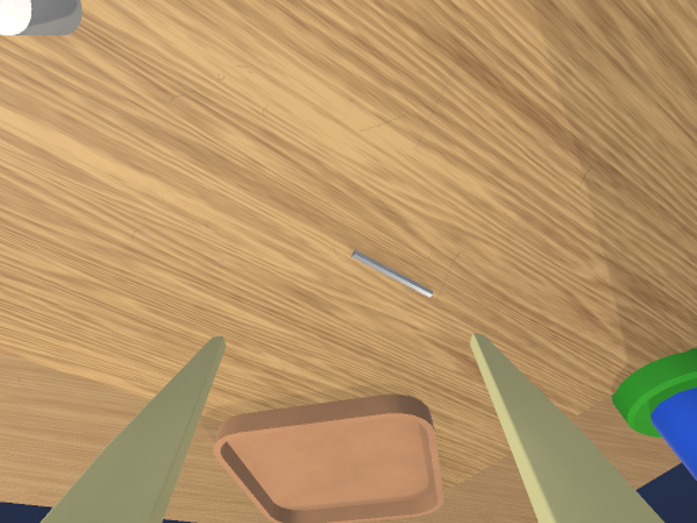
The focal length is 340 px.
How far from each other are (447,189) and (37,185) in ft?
0.737

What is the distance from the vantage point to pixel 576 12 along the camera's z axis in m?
0.144

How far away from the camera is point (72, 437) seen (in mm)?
328

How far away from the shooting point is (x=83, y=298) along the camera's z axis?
0.752ft

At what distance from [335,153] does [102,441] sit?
0.366 m

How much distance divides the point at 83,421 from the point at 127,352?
12.3cm

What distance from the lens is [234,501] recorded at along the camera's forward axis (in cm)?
40.8

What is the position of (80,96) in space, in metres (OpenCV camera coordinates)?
(-0.127, -0.078, 0.160)

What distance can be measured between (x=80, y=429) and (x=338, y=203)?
0.339m

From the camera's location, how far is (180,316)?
0.238 metres

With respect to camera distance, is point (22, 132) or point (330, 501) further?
point (330, 501)

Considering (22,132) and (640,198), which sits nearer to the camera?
(22,132)

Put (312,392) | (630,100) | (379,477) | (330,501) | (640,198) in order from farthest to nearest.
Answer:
1. (330,501)
2. (379,477)
3. (312,392)
4. (640,198)
5. (630,100)

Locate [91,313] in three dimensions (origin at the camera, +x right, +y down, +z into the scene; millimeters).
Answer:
(-180, 37, 237)

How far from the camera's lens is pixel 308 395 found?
28.9cm

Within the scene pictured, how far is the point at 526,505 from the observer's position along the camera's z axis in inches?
16.45

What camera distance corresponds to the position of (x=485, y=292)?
22.7cm
